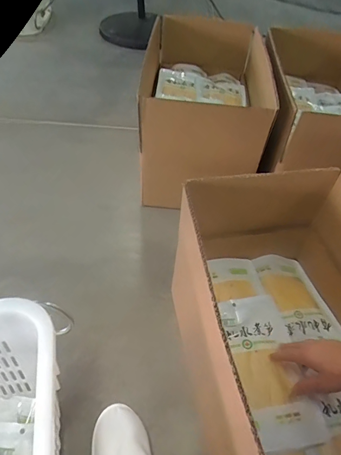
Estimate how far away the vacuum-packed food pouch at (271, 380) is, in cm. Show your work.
Endpoints: (248, 297), (297, 450)
Real size: about 27.2 cm
Apparent size = sqrt((297 - 248)^2 + (450 - 297)^2) = 161 px
Focal length: about 350 px
Distance from the camera = focal length * real size / apparent size = 350 * 27.2 / 161 = 59.1 cm
